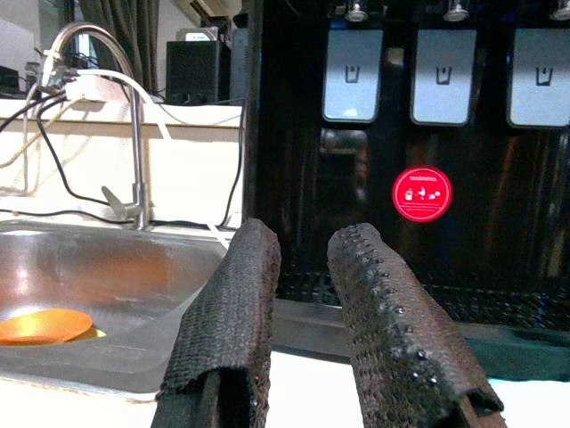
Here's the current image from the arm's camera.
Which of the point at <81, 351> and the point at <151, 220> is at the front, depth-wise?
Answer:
point at <81, 351>
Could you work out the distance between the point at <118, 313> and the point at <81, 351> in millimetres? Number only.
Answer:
406
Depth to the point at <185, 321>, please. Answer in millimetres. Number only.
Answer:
67
